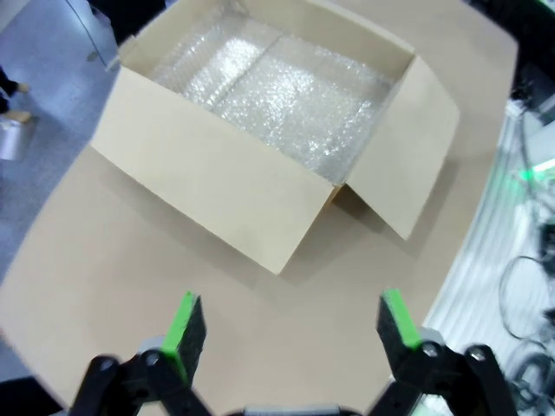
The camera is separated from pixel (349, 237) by 16.8 in.
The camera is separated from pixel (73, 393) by 13.8 in.
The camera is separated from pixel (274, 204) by 13.9 in.
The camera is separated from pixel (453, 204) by 17.5 in.
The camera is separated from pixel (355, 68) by 18.7 in.
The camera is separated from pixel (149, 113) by 14.6 in.
